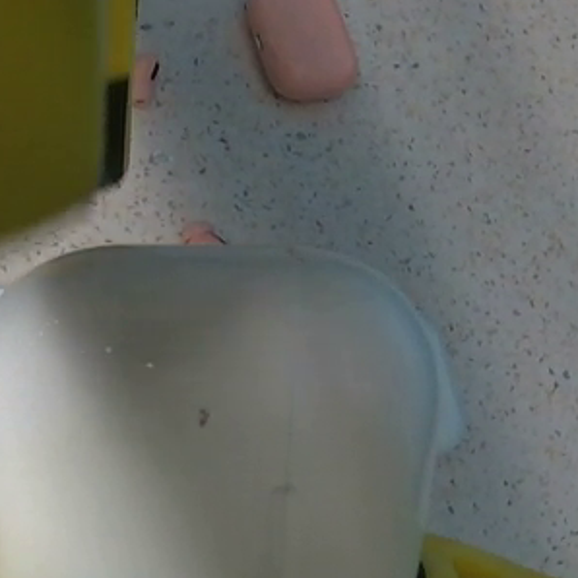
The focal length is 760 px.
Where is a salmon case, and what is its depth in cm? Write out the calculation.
Position in the image: (301, 37)
Endpoints: (256, 55), (344, 23)
Size in the image = sqrt((344 - 256)^2 + (55 - 23)^2) = 94 px
Physical size ≈ 4.4 cm
Distance from the camera = focal length * physical size / size in the image = 760 * 4.4 / 94 = 35.6 cm
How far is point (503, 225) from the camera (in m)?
0.376
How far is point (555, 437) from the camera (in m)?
0.352
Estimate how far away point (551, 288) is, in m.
0.375
